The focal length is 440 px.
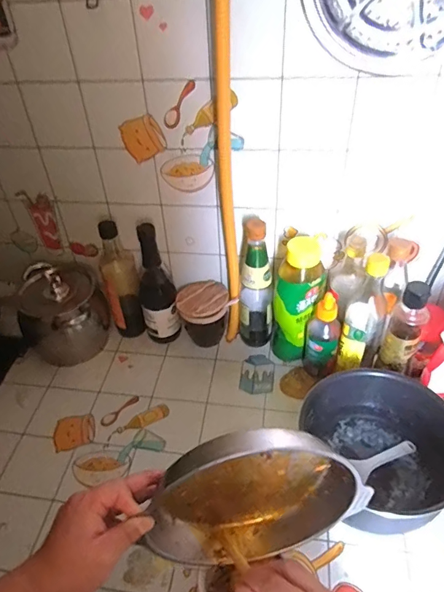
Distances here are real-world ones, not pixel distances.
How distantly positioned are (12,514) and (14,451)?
0.336 ft

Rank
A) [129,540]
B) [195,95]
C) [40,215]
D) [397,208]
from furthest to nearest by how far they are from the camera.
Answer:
[40,215] > [397,208] > [195,95] > [129,540]

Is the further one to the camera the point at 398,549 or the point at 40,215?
the point at 40,215

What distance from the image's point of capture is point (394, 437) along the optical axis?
0.691 meters

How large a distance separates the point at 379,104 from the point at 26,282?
65.5 cm

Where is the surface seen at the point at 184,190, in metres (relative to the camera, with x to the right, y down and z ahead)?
(-0.064, -0.176, 0.743)

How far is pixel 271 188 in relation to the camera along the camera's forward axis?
0.720m

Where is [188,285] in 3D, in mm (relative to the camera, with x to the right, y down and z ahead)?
(-67, -20, 866)

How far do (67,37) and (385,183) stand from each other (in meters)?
0.510

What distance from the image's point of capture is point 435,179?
67.7 centimetres

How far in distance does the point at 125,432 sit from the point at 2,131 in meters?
0.534

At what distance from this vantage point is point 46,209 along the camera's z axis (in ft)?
2.643

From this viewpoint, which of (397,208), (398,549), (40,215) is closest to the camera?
(398,549)

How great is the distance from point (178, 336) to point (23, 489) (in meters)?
0.374

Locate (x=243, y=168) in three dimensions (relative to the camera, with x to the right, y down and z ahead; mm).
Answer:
(33, -201, 709)

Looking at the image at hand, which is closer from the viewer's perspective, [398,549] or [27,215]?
[398,549]

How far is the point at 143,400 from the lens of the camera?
76.8 centimetres

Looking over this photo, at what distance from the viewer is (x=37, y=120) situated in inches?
27.82

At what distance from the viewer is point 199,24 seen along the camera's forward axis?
0.578m

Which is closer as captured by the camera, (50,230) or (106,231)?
(106,231)

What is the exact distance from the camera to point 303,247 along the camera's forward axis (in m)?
0.687

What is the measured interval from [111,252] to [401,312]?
50.2 centimetres

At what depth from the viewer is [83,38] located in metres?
0.634
